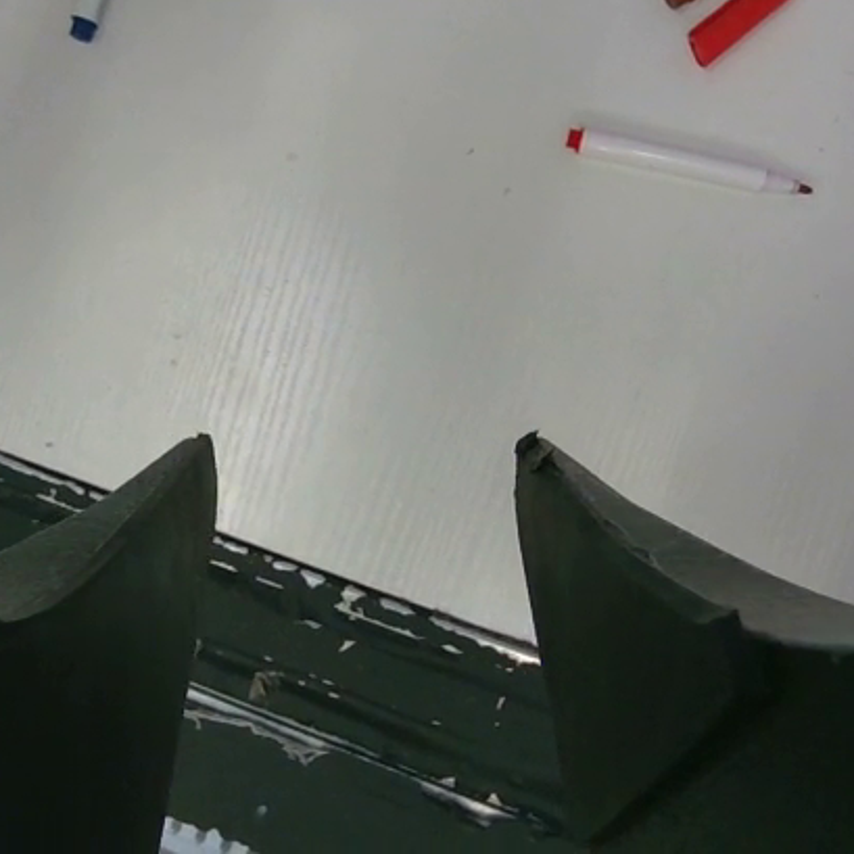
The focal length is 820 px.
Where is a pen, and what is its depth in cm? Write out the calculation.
Location: (589, 143)
Endpoints: (569, 138), (807, 193)
Span in pixels = √((807 - 569)² + (193 - 138)²) = 244 px
Real span ≈ 8.7 cm
Depth = focal length × real span / span in pixels = 820 × 8.7 / 244 = 29.2 cm
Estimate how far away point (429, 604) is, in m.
0.313
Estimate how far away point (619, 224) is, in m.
0.302
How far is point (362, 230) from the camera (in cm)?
31.6
